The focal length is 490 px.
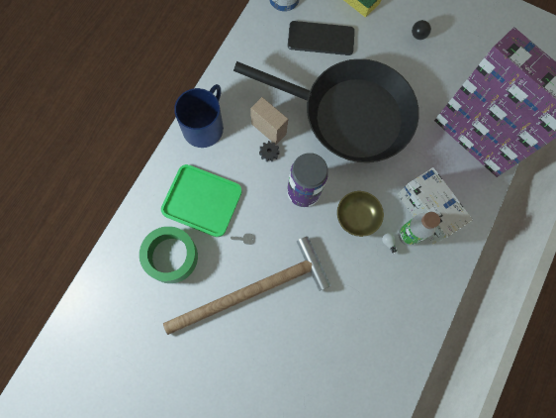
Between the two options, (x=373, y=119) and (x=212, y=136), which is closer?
(x=212, y=136)

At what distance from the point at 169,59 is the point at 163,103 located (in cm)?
19.3

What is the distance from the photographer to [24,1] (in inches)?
80.20

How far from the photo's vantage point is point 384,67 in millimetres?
1078

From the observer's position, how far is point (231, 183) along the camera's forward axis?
103.2 cm

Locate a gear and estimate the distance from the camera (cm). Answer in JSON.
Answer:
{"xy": [269, 155], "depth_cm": 104.8}

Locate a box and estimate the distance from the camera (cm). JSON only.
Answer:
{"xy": [513, 104], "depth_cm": 87.2}

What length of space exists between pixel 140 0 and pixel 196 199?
139.0 cm

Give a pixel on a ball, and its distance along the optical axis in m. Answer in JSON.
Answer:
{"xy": [420, 30], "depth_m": 1.107}

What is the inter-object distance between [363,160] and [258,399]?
0.517 meters

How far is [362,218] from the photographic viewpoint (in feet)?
3.380

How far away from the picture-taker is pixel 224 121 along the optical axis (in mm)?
1079

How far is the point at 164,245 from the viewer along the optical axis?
1.007 metres

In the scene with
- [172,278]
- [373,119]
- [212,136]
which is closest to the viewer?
[172,278]

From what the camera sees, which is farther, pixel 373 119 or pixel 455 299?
pixel 373 119

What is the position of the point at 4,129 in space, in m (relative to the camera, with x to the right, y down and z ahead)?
(-1.054, -0.307, 1.896)

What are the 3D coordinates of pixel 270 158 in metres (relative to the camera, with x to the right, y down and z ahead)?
(-0.016, -0.106, 1.049)

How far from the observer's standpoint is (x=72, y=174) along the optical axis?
1.859 meters

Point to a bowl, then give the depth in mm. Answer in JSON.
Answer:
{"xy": [360, 213], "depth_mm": 1033}

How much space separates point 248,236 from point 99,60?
1.338 metres

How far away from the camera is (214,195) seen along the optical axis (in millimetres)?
1033
